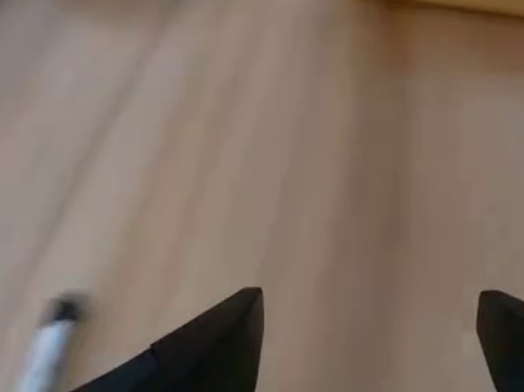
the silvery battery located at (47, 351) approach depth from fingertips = 4.3 cm
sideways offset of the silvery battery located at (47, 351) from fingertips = left by 10.8 cm
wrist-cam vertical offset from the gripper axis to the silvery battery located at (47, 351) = down by 4.2 cm
